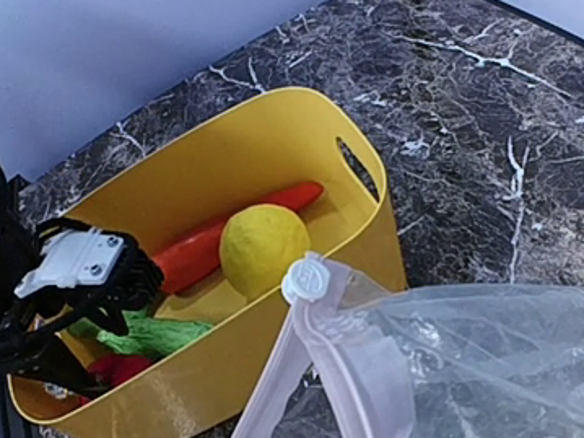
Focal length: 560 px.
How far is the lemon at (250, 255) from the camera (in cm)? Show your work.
Real size ≈ 7.5 cm
Endpoints: (229, 281), (289, 210)
Apparent size = √((289 − 229)² + (281 − 210)²) = 93 px
Distance = focal length × real size / apparent size = 560 × 7.5 / 93 = 45.2 cm
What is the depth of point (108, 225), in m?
0.468
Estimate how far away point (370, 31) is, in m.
0.716
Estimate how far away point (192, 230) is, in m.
0.501
